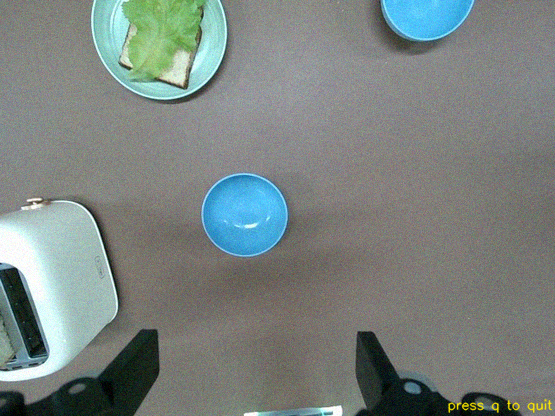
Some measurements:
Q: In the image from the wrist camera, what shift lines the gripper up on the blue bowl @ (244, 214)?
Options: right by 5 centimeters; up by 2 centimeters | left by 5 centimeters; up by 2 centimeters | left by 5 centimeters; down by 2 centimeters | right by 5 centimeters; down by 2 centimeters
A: left by 5 centimeters; up by 2 centimeters
